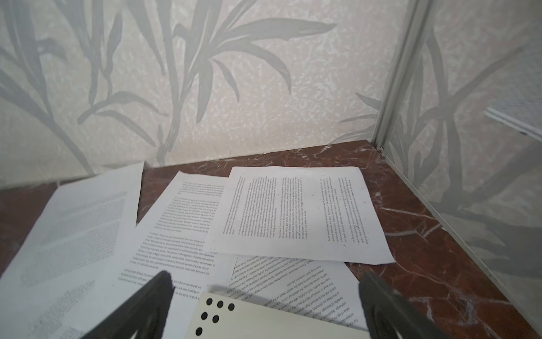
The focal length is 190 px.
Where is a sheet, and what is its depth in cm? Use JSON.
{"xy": [290, 212], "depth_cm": 36.0}
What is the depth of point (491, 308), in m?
0.233
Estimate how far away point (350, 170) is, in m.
0.425
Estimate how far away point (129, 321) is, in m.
0.066
